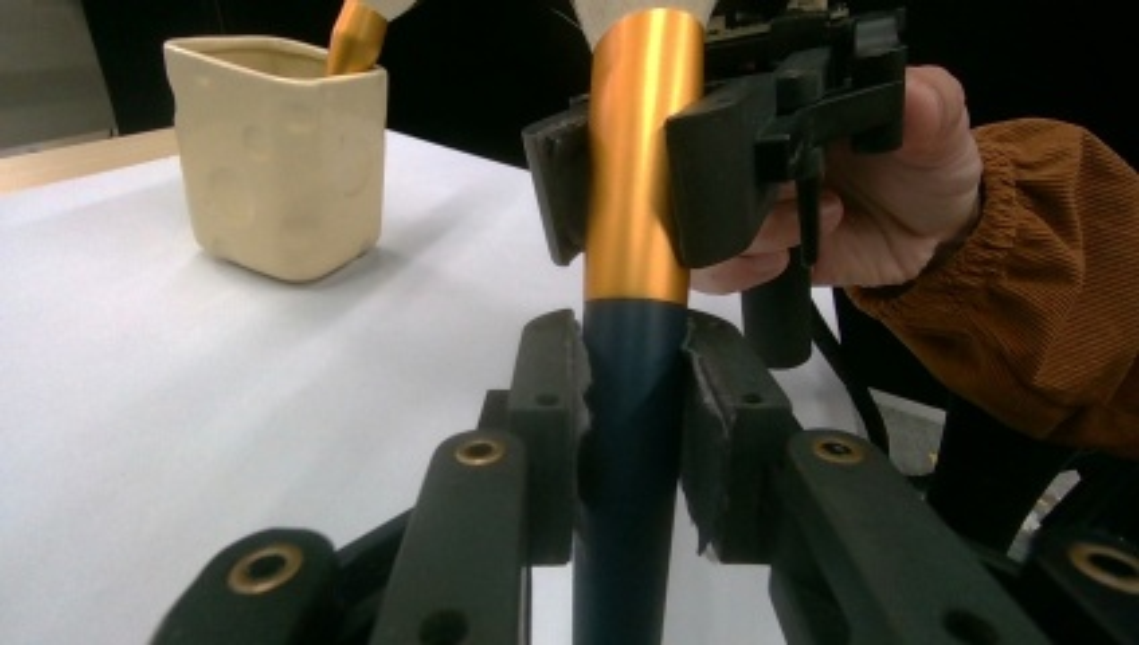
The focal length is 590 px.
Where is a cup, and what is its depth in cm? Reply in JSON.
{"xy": [278, 124], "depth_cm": 26.6}
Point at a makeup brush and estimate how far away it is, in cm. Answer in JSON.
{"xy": [643, 33], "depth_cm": 8.8}
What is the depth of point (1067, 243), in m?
0.23
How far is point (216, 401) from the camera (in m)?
0.23
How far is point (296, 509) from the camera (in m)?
0.20
